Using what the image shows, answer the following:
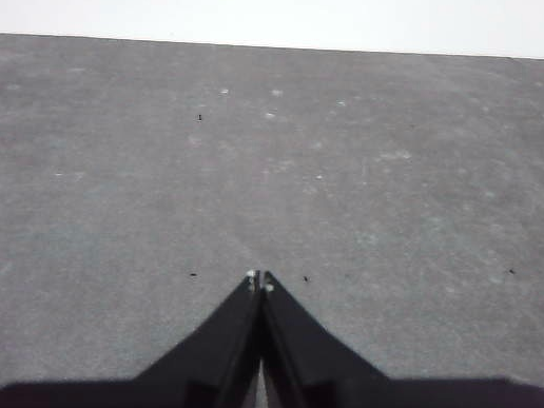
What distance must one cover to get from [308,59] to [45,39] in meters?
0.392

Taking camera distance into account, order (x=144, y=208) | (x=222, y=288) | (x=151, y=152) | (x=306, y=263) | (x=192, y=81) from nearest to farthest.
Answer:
1. (x=222, y=288)
2. (x=306, y=263)
3. (x=144, y=208)
4. (x=151, y=152)
5. (x=192, y=81)

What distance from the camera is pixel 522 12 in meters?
0.775

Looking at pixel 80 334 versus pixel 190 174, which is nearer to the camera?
pixel 80 334

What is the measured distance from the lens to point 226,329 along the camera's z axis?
97mm

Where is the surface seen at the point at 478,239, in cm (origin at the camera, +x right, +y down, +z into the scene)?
(15.7, 2.7, 37.2)

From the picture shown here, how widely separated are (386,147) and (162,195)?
0.240 metres

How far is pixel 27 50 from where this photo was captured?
652 millimetres

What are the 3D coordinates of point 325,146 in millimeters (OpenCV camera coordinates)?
(54, -59, 485)

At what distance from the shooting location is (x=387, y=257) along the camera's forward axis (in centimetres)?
34.5

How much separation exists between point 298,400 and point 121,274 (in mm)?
248

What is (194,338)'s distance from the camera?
93mm

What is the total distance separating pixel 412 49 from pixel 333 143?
1.328 feet

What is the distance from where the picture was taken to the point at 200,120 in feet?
1.665

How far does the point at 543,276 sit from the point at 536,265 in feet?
0.042

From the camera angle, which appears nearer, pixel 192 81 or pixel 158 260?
pixel 158 260

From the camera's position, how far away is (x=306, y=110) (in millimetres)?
559

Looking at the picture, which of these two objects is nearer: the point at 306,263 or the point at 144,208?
the point at 306,263

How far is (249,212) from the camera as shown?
37.4 cm

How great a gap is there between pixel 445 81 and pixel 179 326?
1.860ft

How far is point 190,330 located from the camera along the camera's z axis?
0.273 meters

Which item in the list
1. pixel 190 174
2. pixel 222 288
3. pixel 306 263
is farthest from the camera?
pixel 190 174

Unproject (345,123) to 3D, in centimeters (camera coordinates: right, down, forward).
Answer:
(8.2, -9.0, 53.6)
